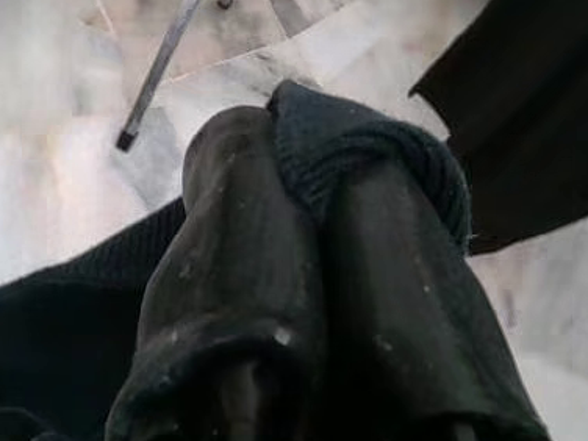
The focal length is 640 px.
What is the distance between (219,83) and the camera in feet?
3.727

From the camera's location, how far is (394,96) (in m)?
1.285

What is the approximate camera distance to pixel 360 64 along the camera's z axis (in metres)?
1.290

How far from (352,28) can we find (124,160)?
1.955 ft

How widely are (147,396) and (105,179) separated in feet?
3.070

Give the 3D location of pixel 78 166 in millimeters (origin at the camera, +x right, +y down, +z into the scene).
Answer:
(-334, -84, 971)

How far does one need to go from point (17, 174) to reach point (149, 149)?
0.206m

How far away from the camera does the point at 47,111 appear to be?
99.1cm

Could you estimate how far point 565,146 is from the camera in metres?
0.879

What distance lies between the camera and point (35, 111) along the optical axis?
983mm

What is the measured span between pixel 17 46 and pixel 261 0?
19.16 inches

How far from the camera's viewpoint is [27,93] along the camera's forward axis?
3.254ft

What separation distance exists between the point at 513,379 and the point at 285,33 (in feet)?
4.004

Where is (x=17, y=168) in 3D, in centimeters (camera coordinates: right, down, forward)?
(-41.4, -7.9, 93.5)

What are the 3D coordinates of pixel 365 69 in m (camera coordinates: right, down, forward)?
(0.144, -0.307, 1.287)

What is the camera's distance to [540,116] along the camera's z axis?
35.35 inches

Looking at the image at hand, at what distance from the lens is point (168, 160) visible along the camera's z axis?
1029 millimetres

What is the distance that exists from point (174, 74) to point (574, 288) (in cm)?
85.3
